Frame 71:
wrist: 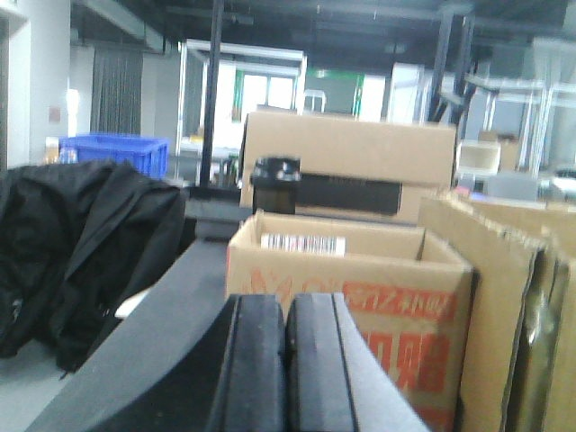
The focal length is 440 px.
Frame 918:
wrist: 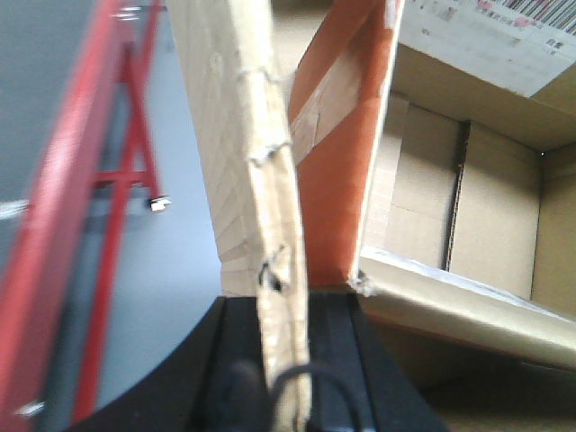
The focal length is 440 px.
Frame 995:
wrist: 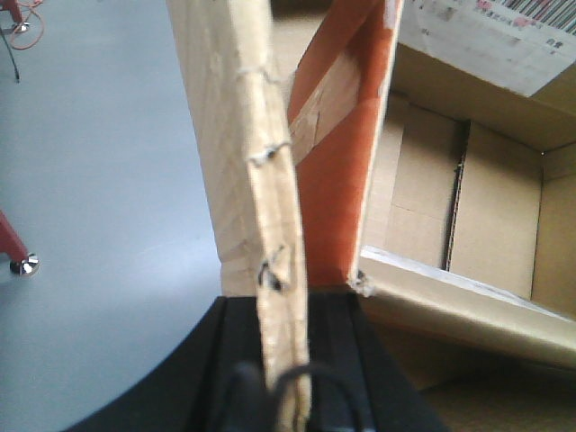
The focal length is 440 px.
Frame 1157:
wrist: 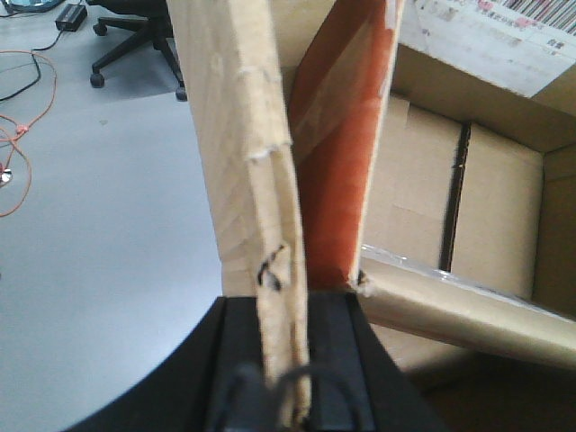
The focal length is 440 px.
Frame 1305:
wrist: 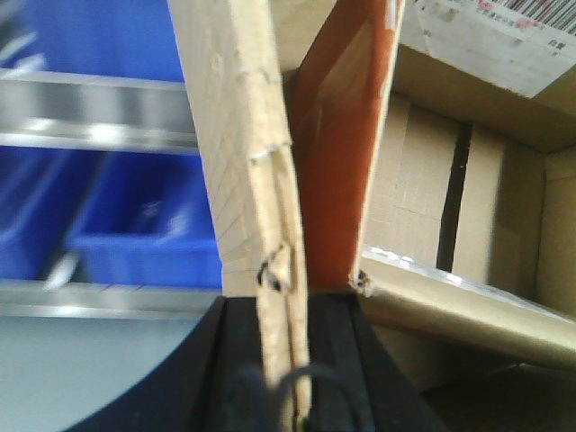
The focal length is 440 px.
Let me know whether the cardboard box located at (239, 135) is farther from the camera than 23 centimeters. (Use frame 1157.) Nope
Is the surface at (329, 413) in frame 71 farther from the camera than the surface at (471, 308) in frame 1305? Nope
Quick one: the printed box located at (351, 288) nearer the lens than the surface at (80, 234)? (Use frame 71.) Yep
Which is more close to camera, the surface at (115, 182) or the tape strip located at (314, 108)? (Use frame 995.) tape strip located at (314, 108)
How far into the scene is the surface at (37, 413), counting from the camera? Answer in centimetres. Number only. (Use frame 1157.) 110.0
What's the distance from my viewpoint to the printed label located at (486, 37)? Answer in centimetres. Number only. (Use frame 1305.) 29.2
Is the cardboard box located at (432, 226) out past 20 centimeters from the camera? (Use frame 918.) Yep
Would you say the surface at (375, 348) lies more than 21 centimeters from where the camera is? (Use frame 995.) Nope
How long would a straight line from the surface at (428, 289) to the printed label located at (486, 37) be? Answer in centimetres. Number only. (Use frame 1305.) 20.5
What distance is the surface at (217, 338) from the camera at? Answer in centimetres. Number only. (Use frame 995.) 9.3
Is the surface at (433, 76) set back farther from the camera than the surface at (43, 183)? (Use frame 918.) Nope
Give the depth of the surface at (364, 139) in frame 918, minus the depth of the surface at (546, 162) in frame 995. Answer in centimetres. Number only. -22.9
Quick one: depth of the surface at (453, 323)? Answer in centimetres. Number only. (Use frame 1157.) 14.3
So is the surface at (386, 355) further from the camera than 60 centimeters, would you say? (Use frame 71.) Nope
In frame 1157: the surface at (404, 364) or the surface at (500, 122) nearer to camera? surface at (404, 364)
